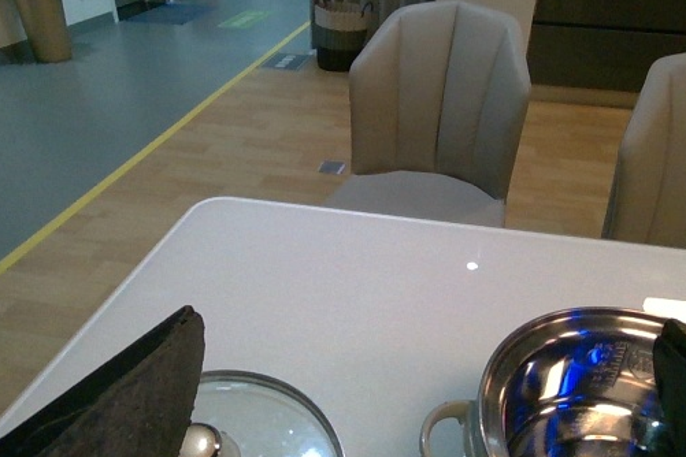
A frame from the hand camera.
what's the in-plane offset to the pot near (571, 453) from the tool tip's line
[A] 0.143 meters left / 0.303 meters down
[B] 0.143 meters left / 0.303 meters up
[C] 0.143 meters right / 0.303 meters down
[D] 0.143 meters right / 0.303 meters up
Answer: C
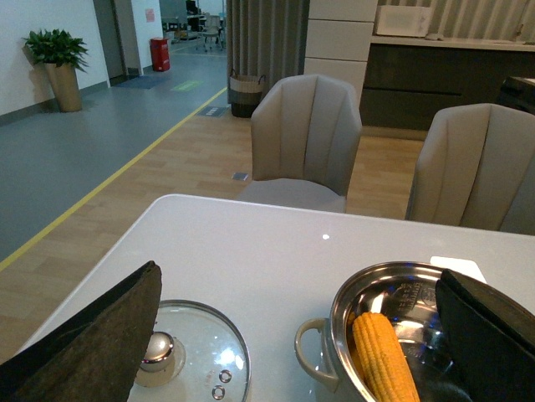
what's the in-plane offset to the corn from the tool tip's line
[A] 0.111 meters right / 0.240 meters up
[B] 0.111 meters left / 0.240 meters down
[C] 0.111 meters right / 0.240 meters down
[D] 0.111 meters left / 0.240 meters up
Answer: C
